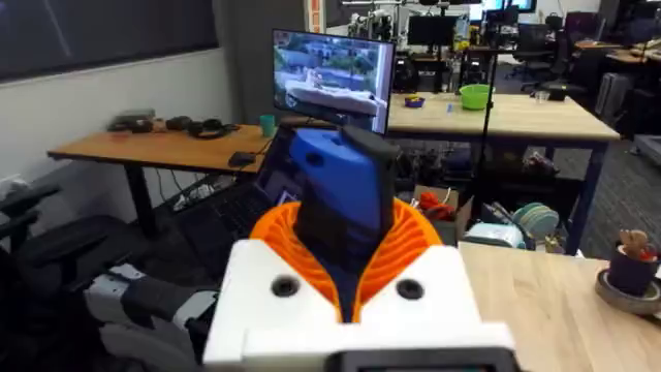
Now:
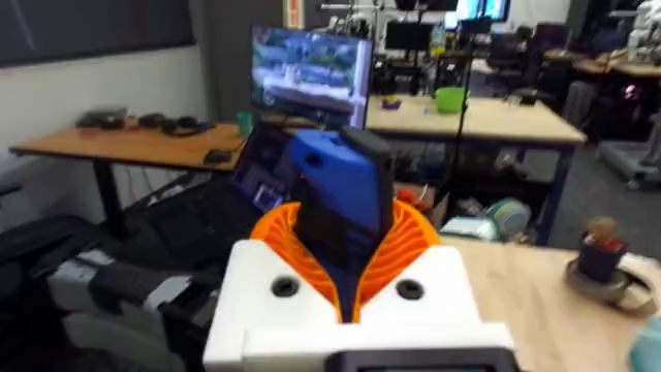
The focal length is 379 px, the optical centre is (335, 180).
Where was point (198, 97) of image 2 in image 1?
[223, 100]
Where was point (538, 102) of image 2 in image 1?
[567, 98]
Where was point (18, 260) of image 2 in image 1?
[56, 262]
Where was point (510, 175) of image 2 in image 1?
[539, 172]
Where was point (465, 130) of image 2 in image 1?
[490, 129]
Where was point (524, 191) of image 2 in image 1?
[553, 190]
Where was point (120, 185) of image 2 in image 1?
[150, 186]
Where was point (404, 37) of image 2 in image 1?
[427, 32]
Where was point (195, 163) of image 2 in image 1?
[221, 166]
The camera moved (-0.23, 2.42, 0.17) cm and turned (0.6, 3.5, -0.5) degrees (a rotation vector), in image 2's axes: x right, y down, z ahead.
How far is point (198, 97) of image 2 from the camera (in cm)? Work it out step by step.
Same point in image 1: (223, 100)
Lens distortion: small
Without the rotation = (223, 100) rotated by (-0.6, -3.5, 0.5) degrees = (198, 101)
Shift in y = 101 - 97 = 4 px, too small to triangulate
Estimated depth ≈ 340.3 cm
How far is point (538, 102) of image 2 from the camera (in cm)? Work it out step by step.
Same point in image 1: (567, 98)
Lens distortion: small
Without the rotation = (567, 98) rotated by (-0.6, -3.5, 0.5) degrees = (536, 107)
Shift in y = 107 - 102 = 5 px, too small to triangulate
Estimated depth ≈ 276.2 cm
